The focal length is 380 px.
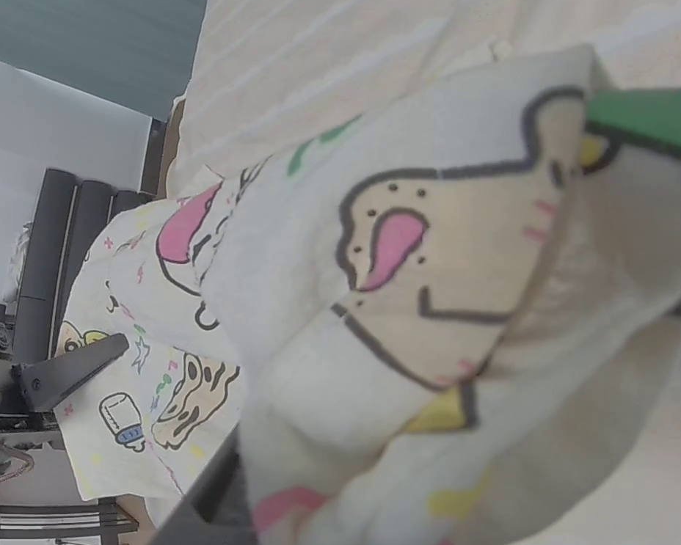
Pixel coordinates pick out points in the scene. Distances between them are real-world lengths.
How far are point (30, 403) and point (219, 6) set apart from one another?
619 mm

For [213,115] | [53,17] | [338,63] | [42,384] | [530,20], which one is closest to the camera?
[530,20]

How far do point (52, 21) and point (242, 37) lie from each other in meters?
1.464

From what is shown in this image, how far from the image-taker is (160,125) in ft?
6.147

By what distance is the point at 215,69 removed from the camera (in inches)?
18.28

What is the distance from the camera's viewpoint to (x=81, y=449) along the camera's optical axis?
7.54 inches

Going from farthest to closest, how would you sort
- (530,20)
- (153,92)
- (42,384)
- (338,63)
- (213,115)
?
(153,92) → (213,115) → (338,63) → (42,384) → (530,20)

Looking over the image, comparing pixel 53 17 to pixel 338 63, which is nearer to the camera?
pixel 338 63

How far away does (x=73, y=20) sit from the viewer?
1125 mm

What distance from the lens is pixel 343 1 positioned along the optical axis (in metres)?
0.284

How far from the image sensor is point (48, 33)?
1.142 metres

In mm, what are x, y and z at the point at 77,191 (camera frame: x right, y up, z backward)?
(-1187, 320, -1454)

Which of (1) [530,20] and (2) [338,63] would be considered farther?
(2) [338,63]

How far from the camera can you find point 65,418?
19.5cm

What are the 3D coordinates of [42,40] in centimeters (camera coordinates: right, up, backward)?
(-132.8, 96.5, -116.9)

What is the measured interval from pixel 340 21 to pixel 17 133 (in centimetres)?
177.8

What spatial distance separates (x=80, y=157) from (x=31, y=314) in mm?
765

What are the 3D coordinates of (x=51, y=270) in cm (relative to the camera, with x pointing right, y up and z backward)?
(-118.3, -4.5, -132.7)

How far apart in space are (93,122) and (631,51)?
6.780 ft

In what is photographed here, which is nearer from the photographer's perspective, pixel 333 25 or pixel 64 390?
pixel 64 390

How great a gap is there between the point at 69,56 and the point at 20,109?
342 millimetres

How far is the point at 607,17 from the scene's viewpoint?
140 millimetres

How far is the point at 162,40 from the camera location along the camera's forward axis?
1358 mm
